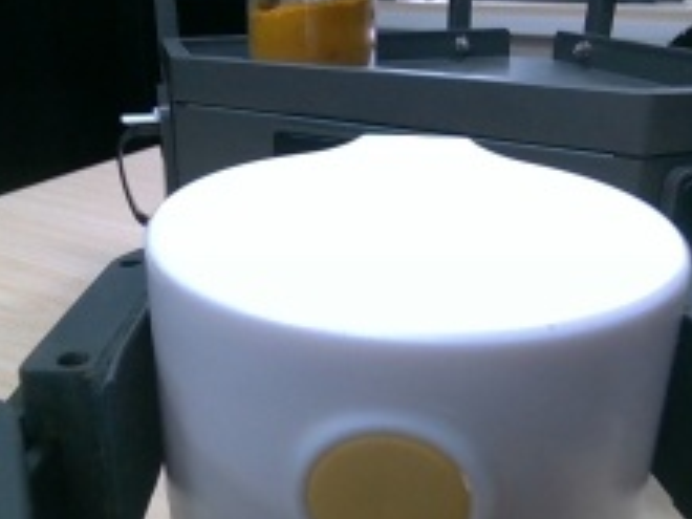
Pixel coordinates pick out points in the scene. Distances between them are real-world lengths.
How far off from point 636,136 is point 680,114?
1.6 cm

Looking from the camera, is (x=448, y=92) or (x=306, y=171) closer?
(x=306, y=171)

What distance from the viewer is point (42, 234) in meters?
0.516

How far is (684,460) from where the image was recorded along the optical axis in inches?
3.23

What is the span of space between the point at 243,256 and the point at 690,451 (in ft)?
0.186

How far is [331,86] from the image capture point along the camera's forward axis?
25.3 cm

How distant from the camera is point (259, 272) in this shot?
6.6cm

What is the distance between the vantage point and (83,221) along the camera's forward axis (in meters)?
0.542

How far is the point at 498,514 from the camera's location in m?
0.064

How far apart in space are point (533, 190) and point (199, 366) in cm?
4.7

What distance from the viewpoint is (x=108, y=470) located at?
0.237 ft

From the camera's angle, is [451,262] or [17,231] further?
[17,231]

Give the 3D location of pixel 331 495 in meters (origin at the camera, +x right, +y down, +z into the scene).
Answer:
(-0.001, 0.022, 0.064)

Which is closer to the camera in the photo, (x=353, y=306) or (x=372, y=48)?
(x=353, y=306)

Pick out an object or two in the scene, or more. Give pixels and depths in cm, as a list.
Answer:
- white container (416, 388): 5.9 cm

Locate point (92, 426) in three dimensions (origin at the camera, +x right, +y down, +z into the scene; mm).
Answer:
(-26, 17, 71)

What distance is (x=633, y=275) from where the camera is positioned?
0.224ft

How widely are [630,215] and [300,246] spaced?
0.040 m
